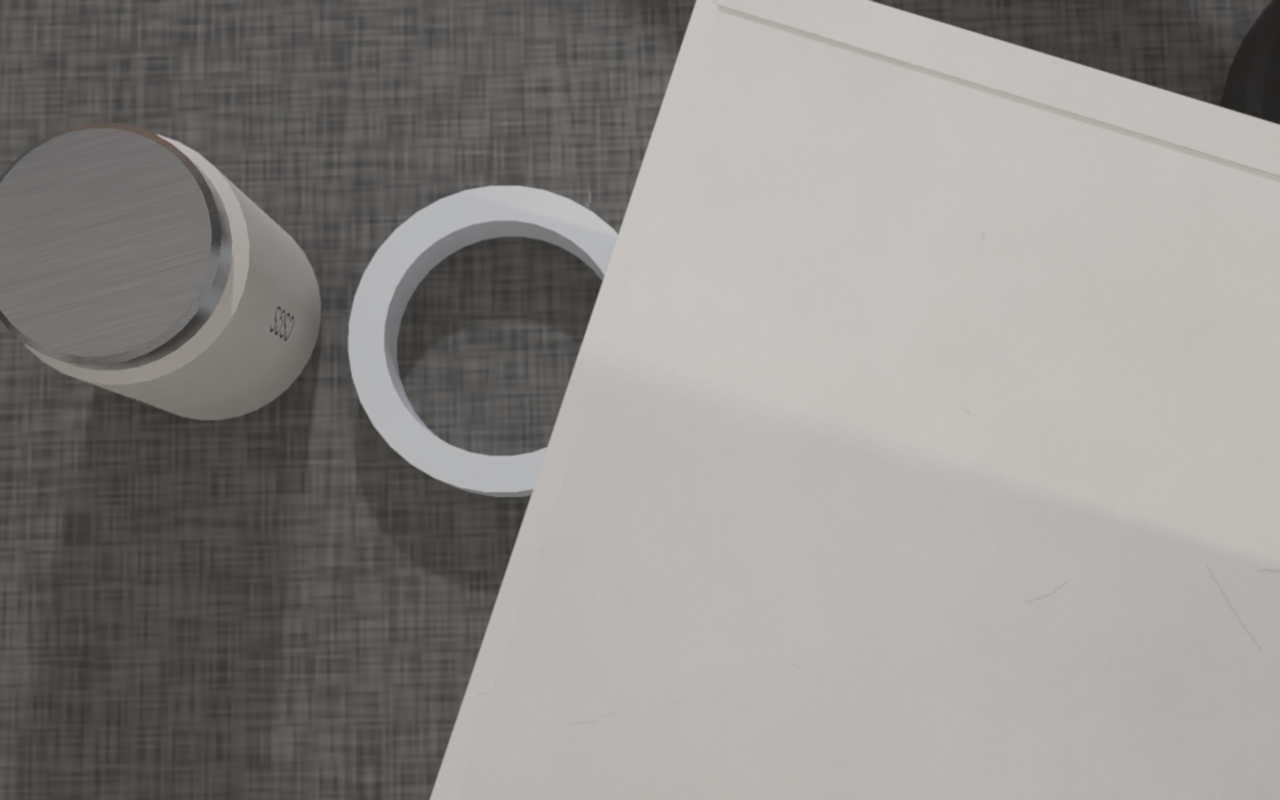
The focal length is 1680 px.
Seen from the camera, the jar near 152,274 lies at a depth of 44 cm.
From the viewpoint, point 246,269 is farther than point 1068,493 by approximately 19 cm.
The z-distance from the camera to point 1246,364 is 27 cm.
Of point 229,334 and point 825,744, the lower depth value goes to point 825,744.
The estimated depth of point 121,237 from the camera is 45 cm.
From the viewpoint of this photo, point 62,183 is 45 cm away.
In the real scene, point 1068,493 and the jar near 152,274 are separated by 27 cm, point to point.
